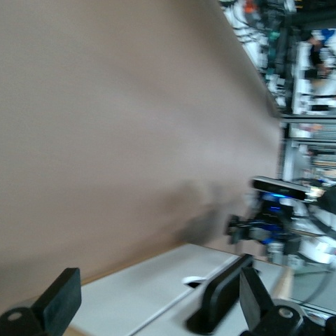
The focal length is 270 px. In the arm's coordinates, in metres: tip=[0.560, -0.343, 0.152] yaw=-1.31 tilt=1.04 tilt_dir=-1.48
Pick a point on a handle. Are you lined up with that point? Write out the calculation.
Handle: pixel (220, 301)
Where the gripper would land if lowered vertically: (12, 221)
Error right in the picture ≈ 0.110 m
Error up in the picture ≈ -0.099 m
Picture right, in the arm's axes = (cos(yaw), sin(yaw)) = (cos(-1.31), sin(-1.31)) = (0.258, -0.966)
Picture up, in the arm's axes = (-sin(yaw), cos(yaw)) = (0.966, 0.258)
Move = error right · picture right + error up · picture up = 0.110 · (0.258, -0.966) + (-0.099) · (0.966, 0.258) = (-0.067, -0.132) m
New position = tip + move = (0.560, -0.343) + (-0.067, -0.132) = (0.493, -0.475) m
Length of the move = √((-0.067)² + (-0.132)²) = 0.148 m
Lined up (within 0.02 m)? 0.148 ≥ 0.02, so no
